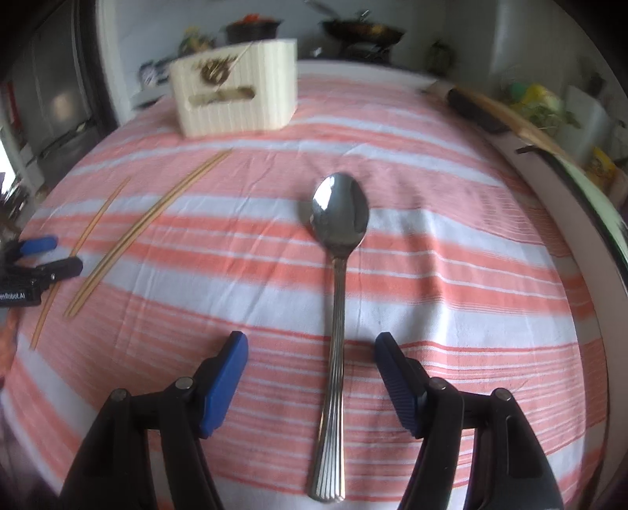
Prompt: How far away from the viewer does the striped bench near column 471, row 275 sit?
Response: 14.2 centimeters

Prompt: How much distance separates the camera from pixel column 235, row 198?
Response: 18.7 centimeters

Prompt: Of the spoon near column 336, row 298 and pixel column 212, row 239, is the latter farther from the camera? Answer yes or no.
Response: yes

Prompt: Please tell me the depth of pixel column 424, row 104 as seen from the camera.
Response: 40.2 centimeters

Prompt: 10 centimeters: is pixel column 454, row 396 farther than that from the camera? Answer yes or no.
Response: no

Prompt: Could you estimate how far pixel column 280, row 334 is from the camera?
Response: 12.3 centimeters

Prompt: does pixel column 498, row 349 sit further than 20 centimeters away from the lens
Answer yes or no.
Response: no

